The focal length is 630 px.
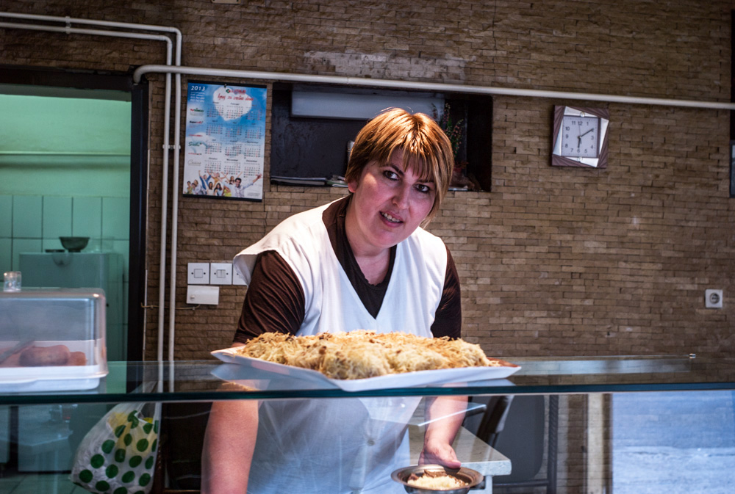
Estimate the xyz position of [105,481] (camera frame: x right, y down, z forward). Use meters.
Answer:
(-0.44, 0.39, 1.04)

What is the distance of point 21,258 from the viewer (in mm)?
4883

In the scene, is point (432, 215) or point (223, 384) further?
point (432, 215)

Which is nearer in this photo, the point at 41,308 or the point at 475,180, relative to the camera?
the point at 41,308

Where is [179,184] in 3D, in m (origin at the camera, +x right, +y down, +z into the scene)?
(-1.10, -0.36, 3.66)

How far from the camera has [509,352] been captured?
3963 mm

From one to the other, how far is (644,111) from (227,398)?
12.8 ft

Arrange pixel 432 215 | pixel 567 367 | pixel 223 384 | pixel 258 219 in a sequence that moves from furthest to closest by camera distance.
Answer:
pixel 258 219 → pixel 432 215 → pixel 567 367 → pixel 223 384

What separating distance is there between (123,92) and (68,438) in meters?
3.11

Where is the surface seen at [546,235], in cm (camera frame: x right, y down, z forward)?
(114, -7, 399)

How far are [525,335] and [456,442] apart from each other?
9.77 ft

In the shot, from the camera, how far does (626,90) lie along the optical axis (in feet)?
13.4

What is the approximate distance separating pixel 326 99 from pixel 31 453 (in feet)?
10.5

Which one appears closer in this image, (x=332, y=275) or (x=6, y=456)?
(x=6, y=456)

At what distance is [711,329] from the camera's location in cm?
417

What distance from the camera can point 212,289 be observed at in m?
3.66

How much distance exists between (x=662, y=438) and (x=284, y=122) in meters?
3.25

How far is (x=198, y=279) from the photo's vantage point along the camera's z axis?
365 centimetres

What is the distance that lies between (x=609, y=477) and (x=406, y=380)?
52 centimetres

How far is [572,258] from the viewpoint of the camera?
4.01 m

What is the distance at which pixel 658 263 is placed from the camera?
4.11 metres

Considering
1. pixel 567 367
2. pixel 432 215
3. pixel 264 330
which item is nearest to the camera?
pixel 567 367

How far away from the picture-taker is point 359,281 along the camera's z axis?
1.57m
